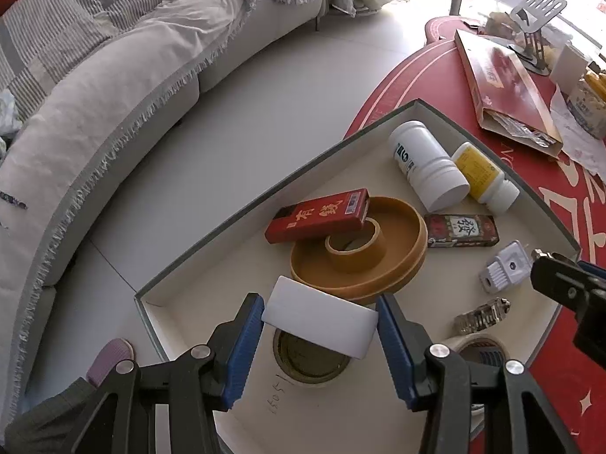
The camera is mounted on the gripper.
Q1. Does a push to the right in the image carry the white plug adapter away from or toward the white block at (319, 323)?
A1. Away from

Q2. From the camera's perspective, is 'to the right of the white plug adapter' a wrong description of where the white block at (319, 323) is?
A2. Yes

